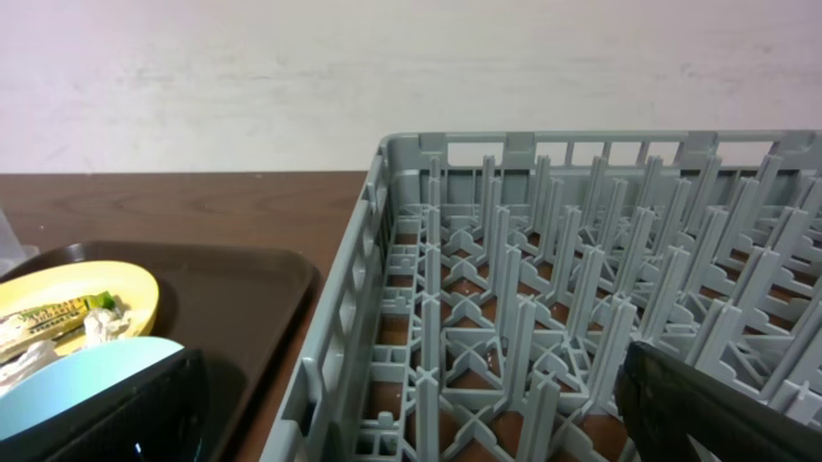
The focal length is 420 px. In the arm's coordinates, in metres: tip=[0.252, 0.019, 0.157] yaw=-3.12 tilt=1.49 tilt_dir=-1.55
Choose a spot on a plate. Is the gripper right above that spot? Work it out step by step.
Plate: pixel (64, 282)
Spot straight below the gripper: below the image
Offset right in the image ≈ -0.322 m
Offset up in the image ≈ 0.237 m
Image right, in the arm's axes = (cos(yaw), sin(yaw)) = (cos(-3.12), sin(-3.12)) = (-1.000, -0.022)
Image up, in the arm's axes = (-sin(yaw), cos(yaw)) = (0.022, -1.000)
Move = offset right * image right + offset up * image up = -0.322 * (-1.000, -0.022) + 0.237 * (0.022, -1.000) = (0.327, -0.230) m
New position = tip + move = (0.252, 0.019) + (0.327, -0.230) = (0.579, -0.211) m
Length of the move = sqrt(0.327^2 + (-0.230)^2) = 0.400 m
Lined up (within 0.02 m)? 0.400 >= 0.02, so no
